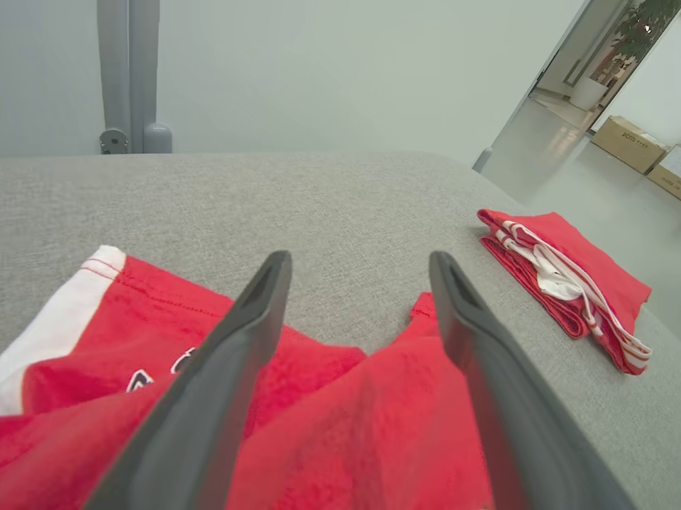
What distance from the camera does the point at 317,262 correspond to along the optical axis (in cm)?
23.9

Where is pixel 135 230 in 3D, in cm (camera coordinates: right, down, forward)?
(-11.5, -1.4, 19.8)

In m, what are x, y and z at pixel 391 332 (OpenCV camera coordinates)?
(0.032, 0.048, 0.216)

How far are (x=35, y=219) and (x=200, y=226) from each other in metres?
0.082

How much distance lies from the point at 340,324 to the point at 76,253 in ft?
0.470

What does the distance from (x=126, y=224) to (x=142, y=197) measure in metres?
0.027

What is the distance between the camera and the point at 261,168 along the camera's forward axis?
299 millimetres

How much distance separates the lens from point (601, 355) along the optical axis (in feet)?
0.879

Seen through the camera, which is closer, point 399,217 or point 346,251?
point 346,251

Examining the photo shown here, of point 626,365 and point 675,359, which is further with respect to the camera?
point 675,359

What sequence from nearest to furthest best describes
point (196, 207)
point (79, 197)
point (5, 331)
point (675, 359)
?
1. point (5, 331)
2. point (79, 197)
3. point (196, 207)
4. point (675, 359)

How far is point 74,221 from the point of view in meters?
0.185

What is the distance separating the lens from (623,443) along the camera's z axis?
0.696 ft

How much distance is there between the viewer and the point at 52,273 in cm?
16.3

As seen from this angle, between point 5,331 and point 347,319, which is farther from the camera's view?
point 347,319

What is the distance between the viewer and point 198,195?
243 mm

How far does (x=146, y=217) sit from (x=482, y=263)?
256 mm

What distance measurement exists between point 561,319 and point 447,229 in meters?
0.120

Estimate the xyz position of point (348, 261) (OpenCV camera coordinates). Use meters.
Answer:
(0.007, 0.005, 0.250)

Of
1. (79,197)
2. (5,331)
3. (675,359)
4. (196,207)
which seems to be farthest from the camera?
(675,359)

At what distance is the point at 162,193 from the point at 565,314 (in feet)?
1.050

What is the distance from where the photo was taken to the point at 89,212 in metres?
0.194

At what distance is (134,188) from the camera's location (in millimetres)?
222
